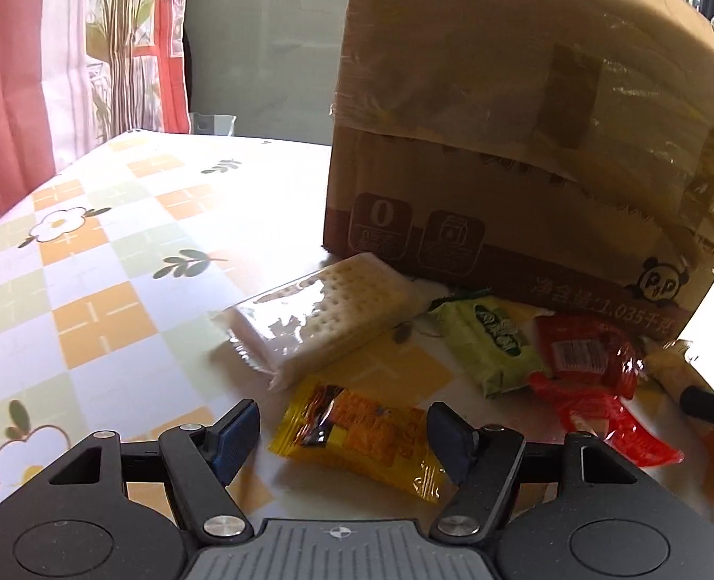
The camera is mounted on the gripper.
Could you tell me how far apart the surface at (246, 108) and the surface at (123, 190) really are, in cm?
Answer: 117.4
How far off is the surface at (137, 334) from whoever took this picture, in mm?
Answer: 188
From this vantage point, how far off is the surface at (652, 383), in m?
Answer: 0.208
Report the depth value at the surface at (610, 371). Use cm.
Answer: 19.7
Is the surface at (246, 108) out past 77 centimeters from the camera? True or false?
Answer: true
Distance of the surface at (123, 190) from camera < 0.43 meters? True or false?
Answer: true
